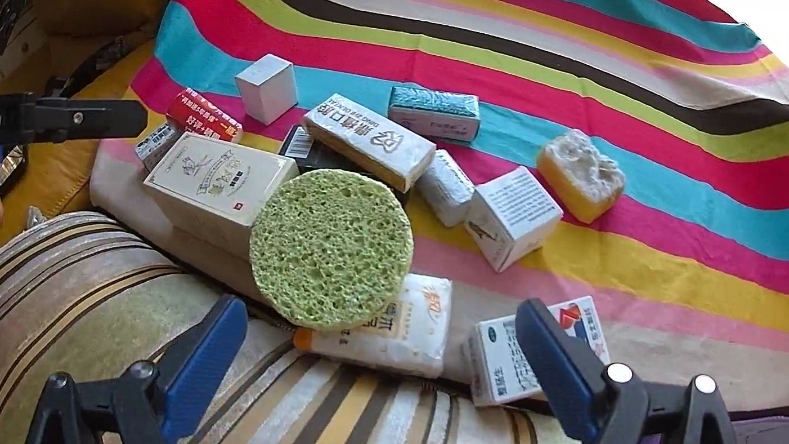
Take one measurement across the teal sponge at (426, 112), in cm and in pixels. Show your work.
Real span ≈ 7.0 cm
Endpoints: (388, 105), (480, 122)
Span in pixels = sqrt((480 - 388)^2 + (122 - 105)^2) = 94 px
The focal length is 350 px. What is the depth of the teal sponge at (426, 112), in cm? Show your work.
Depth = focal length * real span / span in pixels = 350 * 7.0 / 94 = 26.1 cm
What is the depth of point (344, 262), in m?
0.153
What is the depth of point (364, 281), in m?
0.149
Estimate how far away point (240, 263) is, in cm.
21.1
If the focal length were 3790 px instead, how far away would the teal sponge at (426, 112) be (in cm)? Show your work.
Depth = focal length * real span / span in pixels = 3790 * 7.0 / 94 = 282.2 cm
